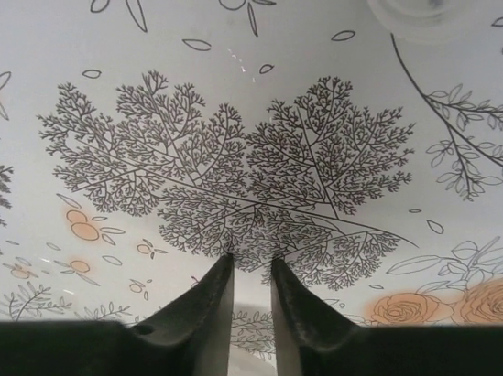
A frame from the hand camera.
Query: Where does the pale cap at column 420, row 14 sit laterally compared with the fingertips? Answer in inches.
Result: Right: 1.6 in.
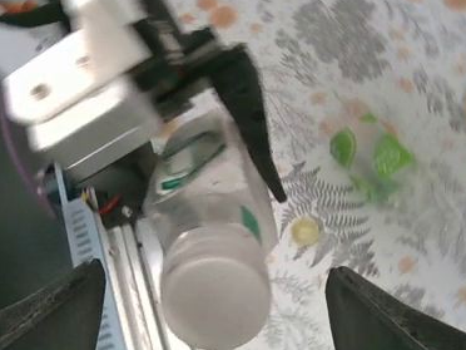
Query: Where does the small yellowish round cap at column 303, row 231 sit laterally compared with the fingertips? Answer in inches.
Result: Right: 3.6 in.
